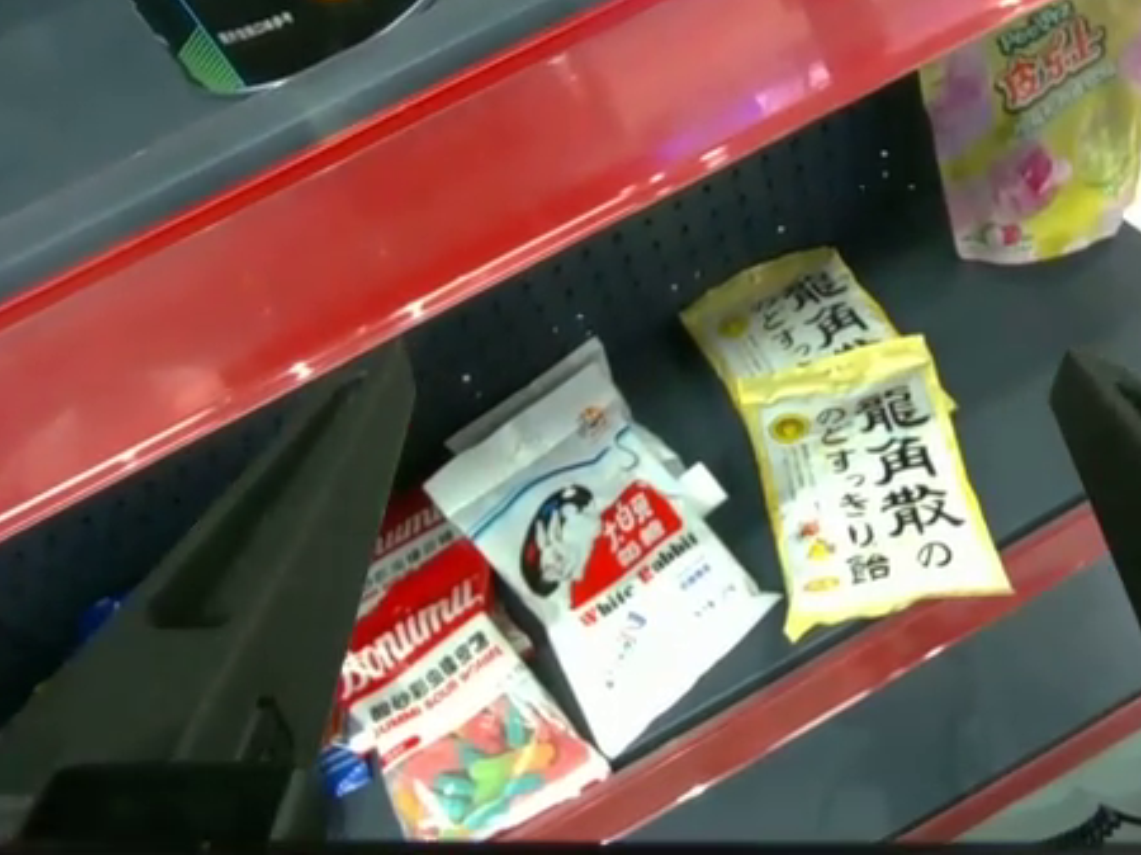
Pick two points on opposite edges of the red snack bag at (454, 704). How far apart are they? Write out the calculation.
Actual size ~ 10.2 cm
Edge pixels: (379, 750), (524, 662)
Apparent size = sqrt((524 - 379)**2 + (750 - 662)**2) = 170 px
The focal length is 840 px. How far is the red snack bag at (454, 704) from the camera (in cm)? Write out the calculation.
Distance = focal length * actual size / apparent size = 840 * 10.2 / 170 = 50.4 cm
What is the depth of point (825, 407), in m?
0.57
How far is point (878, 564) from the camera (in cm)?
49.8
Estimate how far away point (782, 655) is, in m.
0.51
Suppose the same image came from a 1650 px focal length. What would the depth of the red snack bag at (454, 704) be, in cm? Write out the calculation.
Distance = focal length * actual size / apparent size = 1650 * 10.2 / 170 = 99.0 cm
